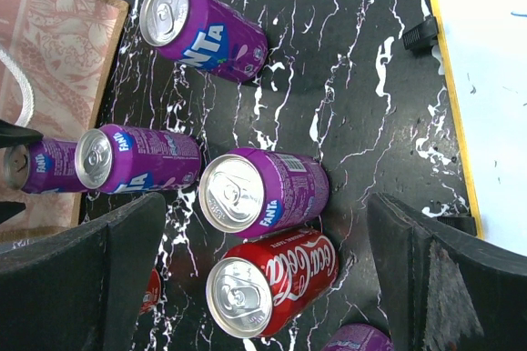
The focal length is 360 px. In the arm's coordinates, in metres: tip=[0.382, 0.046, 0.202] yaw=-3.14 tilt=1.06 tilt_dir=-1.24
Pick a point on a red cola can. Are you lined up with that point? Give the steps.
Red cola can: at (268, 278)
Where the gripper would land if lowered vertically: (379, 195)
Gap right in the picture ≈ -0.046 m
Gap up in the picture ≈ -0.054 m
Picture right, in the arm's axes = (cos(yaw), sin(yaw)) = (cos(-3.14), sin(-3.14)) = (-1.000, -0.002)
Picture up, in the arm's axes = (-sin(yaw), cos(yaw)) = (0.002, -1.000)
Move = gap right × picture right + gap up × picture up = -0.046 × (-1.000, -0.002) + (-0.054) × (0.002, -1.000) = (0.046, 0.054) m
Goal = tip + move = (0.382, 0.046) + (0.046, 0.054) = (0.428, 0.100) m
Length of the move = √(0.046² + 0.054²) = 0.071 m
Lined up (within 0.02 m)? 0.071 ≥ 0.02, so no
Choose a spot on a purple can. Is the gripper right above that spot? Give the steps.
Purple can: at (192, 28)
Where the gripper would land if lowered vertically: (379, 195)
Gap right in the picture ≈ -0.113 m
Gap up in the picture ≈ 0.130 m
Picture right, in the arm's axes = (cos(yaw), sin(yaw)) = (cos(-3.14), sin(-3.14)) = (-1.000, -0.002)
Picture up, in the arm's axes = (-sin(yaw), cos(yaw)) = (0.002, -1.000)
Move = gap right × picture right + gap up × picture up = -0.113 × (-1.000, -0.002) + 0.130 × (0.002, -1.000) = (0.113, -0.130) m
Goal = tip + move = (0.382, 0.046) + (0.113, -0.130) = (0.495, -0.084) m
Length of the move = √(0.113² + (-0.130)²) = 0.172 m
Lined up (within 0.02 m)? 0.172 ≥ 0.02, so no
